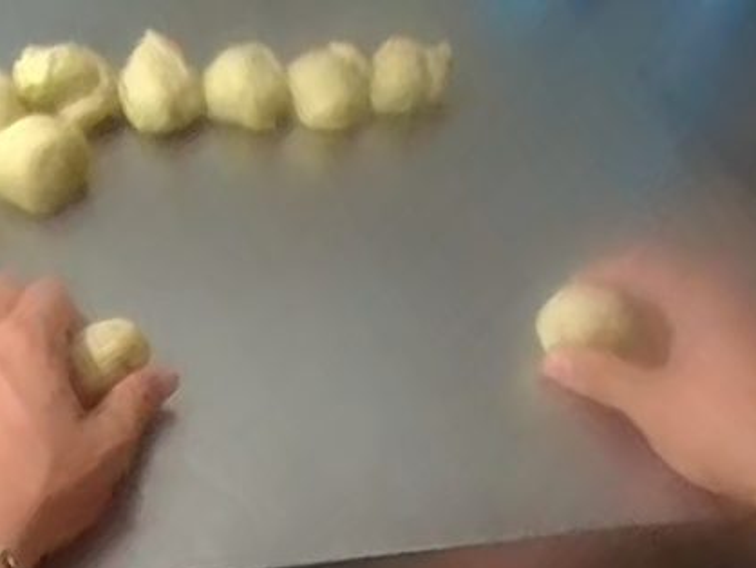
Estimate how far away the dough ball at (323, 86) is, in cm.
65.1
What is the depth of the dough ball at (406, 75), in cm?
66.2
